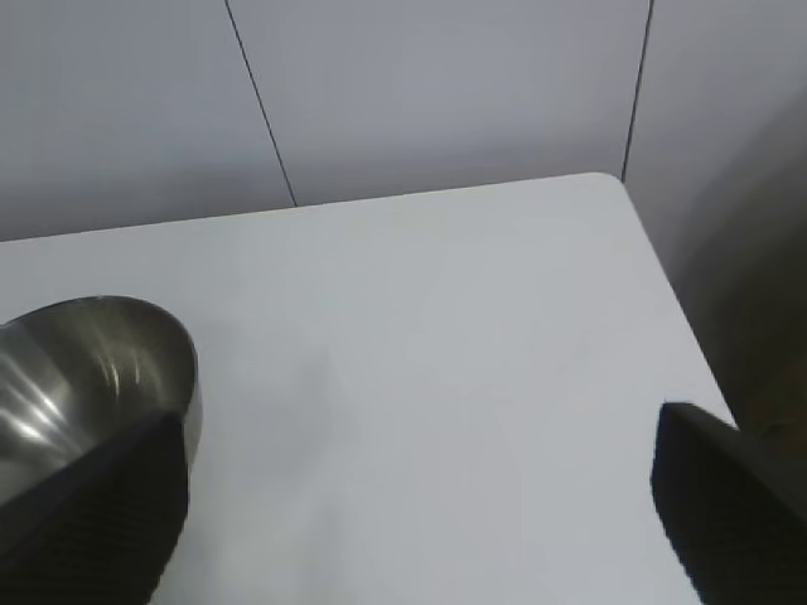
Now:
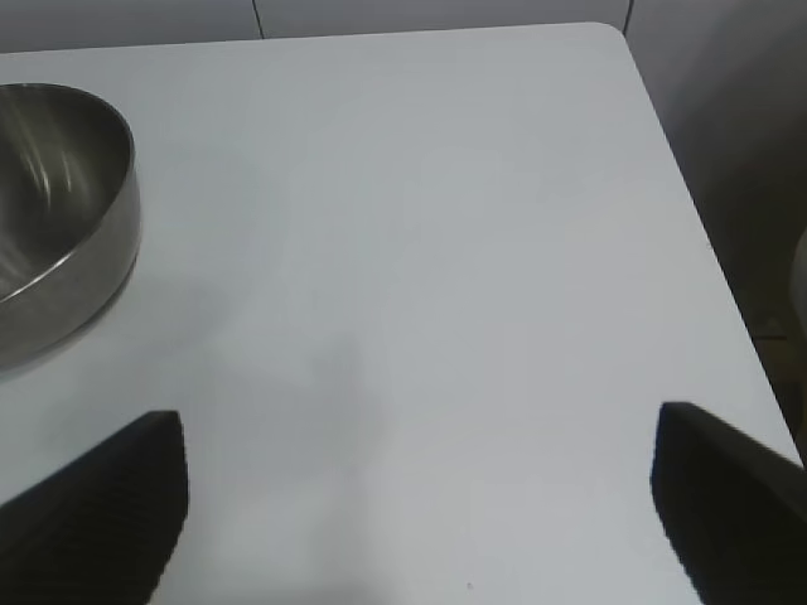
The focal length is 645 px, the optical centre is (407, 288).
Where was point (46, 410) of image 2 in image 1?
hidden
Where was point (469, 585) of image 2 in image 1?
out of view
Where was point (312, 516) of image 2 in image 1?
out of view
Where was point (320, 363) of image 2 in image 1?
[362, 501]
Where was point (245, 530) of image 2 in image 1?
out of view
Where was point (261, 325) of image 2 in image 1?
[306, 461]
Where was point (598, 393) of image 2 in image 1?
[633, 532]
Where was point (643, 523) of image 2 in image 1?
out of view
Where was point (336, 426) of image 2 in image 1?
[377, 568]
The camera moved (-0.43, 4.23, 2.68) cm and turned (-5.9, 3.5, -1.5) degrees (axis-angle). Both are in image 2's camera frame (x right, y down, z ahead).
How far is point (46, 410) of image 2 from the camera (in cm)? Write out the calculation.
In image 1: hidden, so can't triangulate
Depth ≈ 35.3 cm
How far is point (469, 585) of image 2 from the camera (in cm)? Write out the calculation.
In image 1: out of view, so can't triangulate
Depth ≈ 29.5 cm
